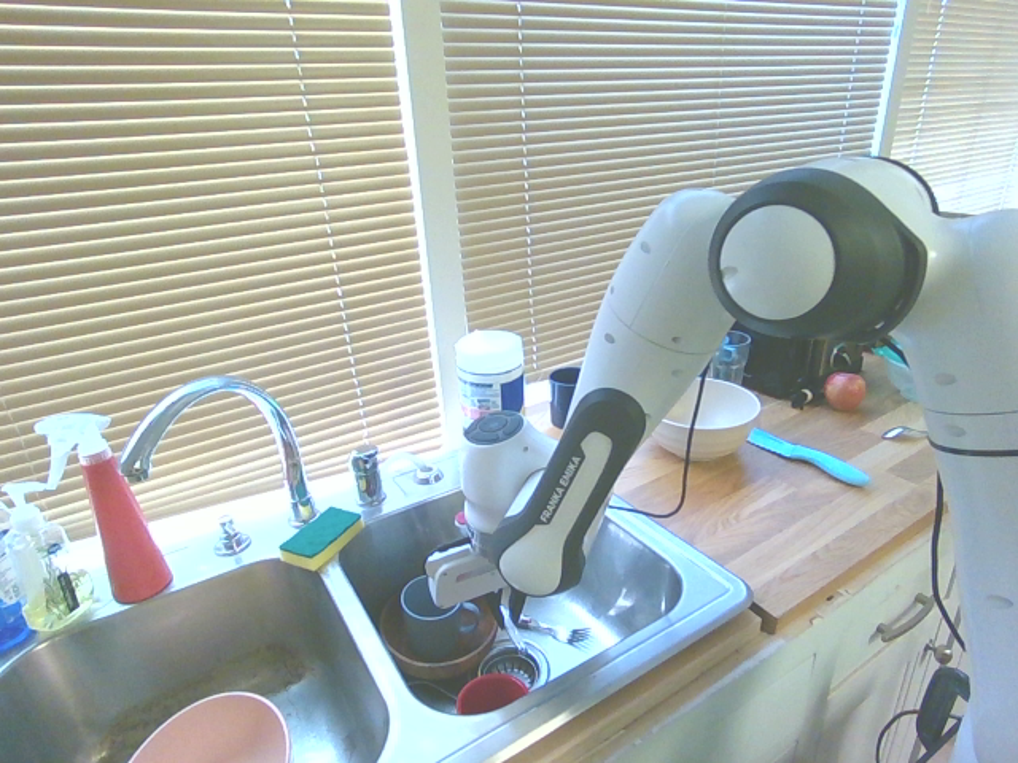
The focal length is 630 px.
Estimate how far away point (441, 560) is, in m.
0.768
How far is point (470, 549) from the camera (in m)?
0.780
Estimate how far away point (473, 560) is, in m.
0.770
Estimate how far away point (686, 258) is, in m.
0.476
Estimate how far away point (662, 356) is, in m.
0.519
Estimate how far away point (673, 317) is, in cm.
49.8
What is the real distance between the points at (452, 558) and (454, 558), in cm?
0.2
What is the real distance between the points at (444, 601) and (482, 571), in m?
0.060
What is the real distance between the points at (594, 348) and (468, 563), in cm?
35.6
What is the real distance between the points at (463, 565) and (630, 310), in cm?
40.9
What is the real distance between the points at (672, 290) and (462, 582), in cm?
47.3
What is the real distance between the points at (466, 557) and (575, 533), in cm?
23.2
